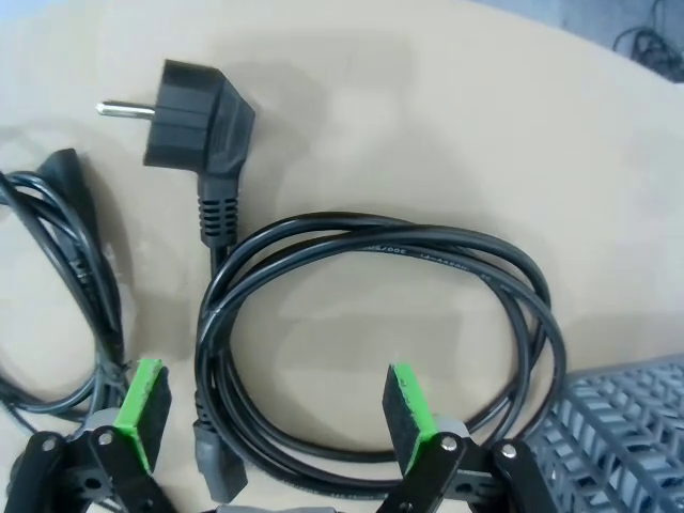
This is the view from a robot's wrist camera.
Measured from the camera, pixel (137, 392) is 3.9 in away.
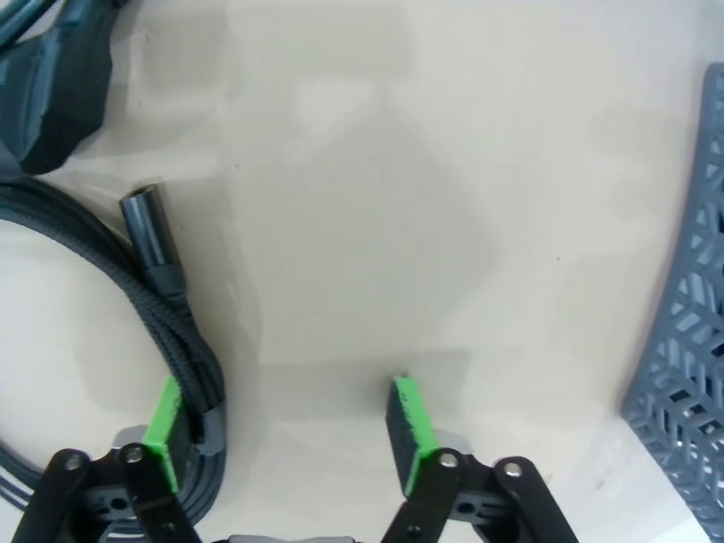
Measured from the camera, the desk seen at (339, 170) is 4.7 in away.
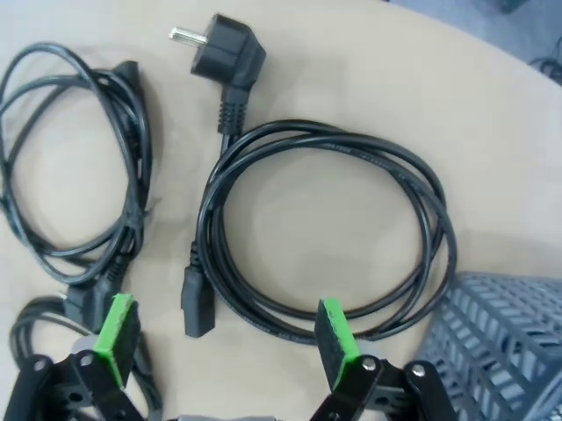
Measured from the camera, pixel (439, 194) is 7.3 in away.
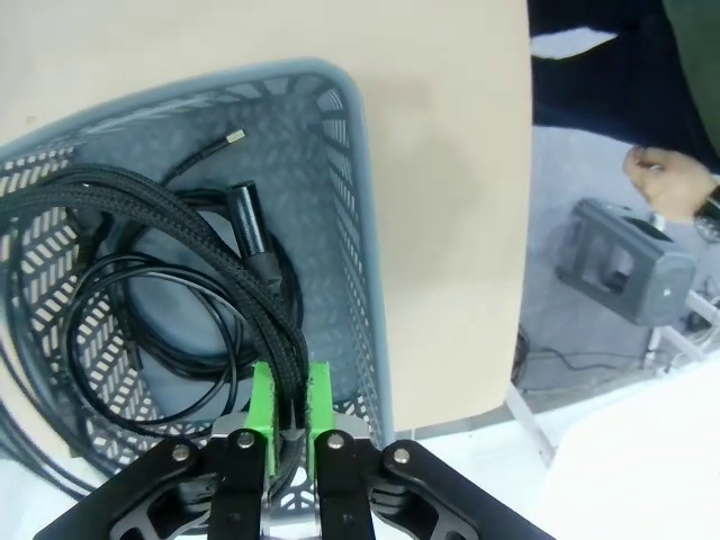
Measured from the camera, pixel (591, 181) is 49.1 in away.
